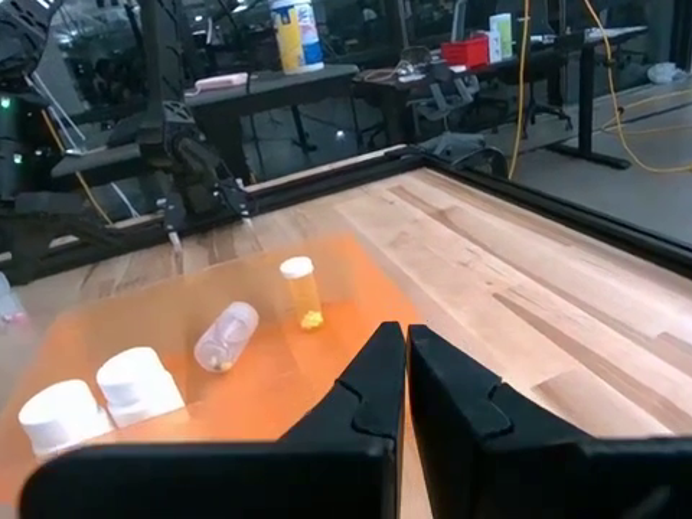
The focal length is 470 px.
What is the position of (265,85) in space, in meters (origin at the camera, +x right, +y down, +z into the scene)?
(-0.211, -0.462, 1.246)

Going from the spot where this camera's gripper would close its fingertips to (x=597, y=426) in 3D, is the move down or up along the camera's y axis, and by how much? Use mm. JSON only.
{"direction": "down", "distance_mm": 81}

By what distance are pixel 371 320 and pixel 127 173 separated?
1053mm

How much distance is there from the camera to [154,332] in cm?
42.7

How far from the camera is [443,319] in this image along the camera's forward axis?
15.70 inches

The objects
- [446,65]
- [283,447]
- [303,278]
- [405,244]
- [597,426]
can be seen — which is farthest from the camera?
[446,65]

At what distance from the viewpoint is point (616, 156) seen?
9.975ft

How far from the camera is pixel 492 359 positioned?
0.342m

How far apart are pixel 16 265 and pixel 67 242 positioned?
0.245ft

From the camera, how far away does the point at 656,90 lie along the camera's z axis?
446.0 centimetres

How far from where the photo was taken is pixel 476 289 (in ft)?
1.421

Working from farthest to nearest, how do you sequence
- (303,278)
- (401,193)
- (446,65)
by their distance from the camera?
(446,65) → (401,193) → (303,278)

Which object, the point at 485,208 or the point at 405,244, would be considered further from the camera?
the point at 485,208

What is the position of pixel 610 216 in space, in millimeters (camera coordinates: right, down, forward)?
(278, -45, 474)

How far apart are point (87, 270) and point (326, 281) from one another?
0.425 metres

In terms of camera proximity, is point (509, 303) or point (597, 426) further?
point (509, 303)

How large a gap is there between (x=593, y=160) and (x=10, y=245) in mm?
3329

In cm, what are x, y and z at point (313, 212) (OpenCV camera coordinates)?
(-4.8, -7.1, 71.5)

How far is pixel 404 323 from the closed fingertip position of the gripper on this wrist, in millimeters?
208

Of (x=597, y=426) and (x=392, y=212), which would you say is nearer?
(x=597, y=426)

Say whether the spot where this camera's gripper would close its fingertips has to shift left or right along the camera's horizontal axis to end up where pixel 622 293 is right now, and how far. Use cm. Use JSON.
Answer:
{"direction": "right", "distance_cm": 21.9}

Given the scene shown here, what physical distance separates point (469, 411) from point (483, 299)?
36.7 cm

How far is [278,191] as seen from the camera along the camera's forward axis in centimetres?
79.3

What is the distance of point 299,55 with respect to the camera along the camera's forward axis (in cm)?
126.7

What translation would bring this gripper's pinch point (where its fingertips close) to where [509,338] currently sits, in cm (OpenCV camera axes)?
(11.3, 4.3, 25.1)

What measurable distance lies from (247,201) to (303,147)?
3.207 meters

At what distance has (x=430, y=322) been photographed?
0.401m
